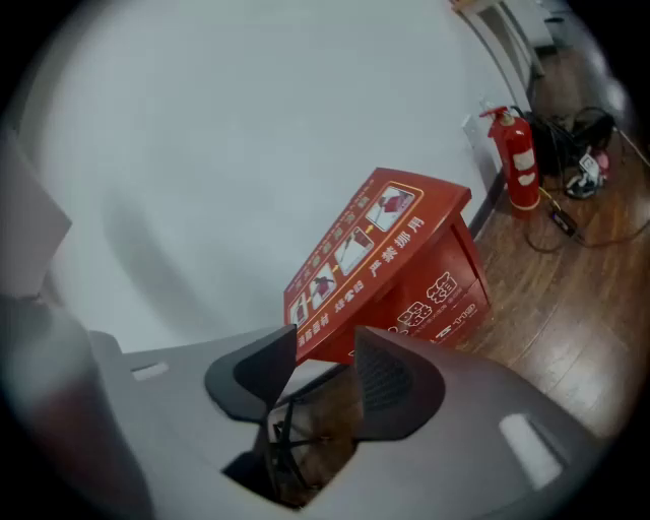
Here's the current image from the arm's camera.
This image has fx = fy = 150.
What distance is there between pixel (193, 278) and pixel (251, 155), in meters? Approximately 0.310 m
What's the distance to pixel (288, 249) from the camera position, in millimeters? Approximately 313 mm
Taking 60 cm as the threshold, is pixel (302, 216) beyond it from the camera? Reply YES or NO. NO
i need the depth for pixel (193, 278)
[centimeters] Approximately 30.4 cm
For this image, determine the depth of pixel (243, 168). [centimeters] Approximately 23.5 cm
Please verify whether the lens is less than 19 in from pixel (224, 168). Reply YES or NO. YES
